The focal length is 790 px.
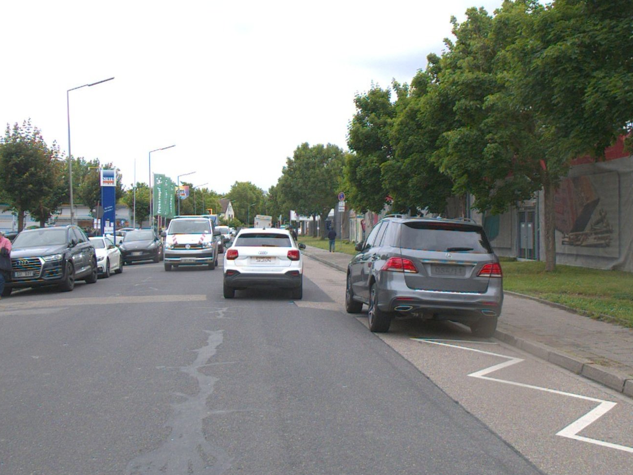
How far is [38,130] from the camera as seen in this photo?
36.9m

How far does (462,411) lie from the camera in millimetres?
6889

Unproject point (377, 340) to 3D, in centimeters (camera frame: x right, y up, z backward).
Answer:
(86, -140, -1124)

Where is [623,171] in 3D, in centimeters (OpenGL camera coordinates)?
(925, 189, -2398)

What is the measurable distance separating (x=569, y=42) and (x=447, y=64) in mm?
10219

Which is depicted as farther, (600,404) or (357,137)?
(357,137)

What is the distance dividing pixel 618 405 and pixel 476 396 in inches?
53.2

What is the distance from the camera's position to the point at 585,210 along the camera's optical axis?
26.7 meters

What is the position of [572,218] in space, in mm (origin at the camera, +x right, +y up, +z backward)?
(8963, 640, -27777)

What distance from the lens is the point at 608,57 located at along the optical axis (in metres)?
17.3

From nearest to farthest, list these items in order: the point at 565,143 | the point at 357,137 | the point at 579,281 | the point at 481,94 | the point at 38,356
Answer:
the point at 38,356 < the point at 565,143 < the point at 579,281 < the point at 481,94 < the point at 357,137

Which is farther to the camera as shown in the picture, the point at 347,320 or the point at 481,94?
the point at 481,94

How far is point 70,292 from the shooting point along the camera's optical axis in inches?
787

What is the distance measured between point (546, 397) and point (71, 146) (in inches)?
1398

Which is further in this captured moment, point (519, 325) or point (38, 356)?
point (519, 325)

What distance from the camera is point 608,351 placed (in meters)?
10.4

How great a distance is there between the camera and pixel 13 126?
1453 inches

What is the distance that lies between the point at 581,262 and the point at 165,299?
16.0 m

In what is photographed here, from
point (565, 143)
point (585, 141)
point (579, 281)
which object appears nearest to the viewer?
point (585, 141)

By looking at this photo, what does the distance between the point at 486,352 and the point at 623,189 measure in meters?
15.4

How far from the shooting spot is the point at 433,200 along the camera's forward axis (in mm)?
34613

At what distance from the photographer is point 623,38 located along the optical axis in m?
14.7

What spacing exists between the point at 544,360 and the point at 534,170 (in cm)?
1459
